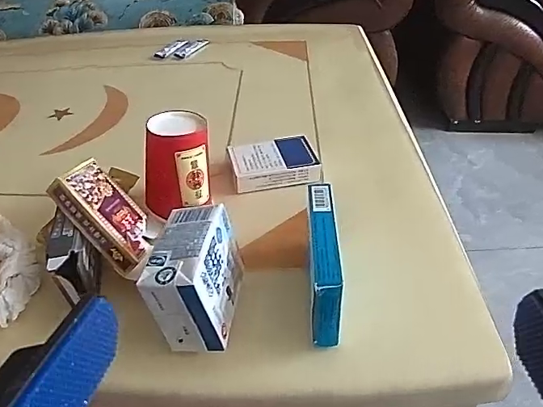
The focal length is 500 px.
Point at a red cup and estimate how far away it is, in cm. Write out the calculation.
Pixel: (174, 133)
Endpoints: (145, 165), (208, 165)
Size in the image = 208 − 145 = 63 px
Physical size ≈ 5.4 cm
Distance from the camera = focal length × physical size / size in the image = 500 × 5.4 / 63 = 42.9 cm
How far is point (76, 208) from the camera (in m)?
0.336
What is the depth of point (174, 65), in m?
0.761
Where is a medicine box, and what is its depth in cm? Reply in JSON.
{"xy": [191, 275], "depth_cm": 28.2}
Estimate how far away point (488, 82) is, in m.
1.460
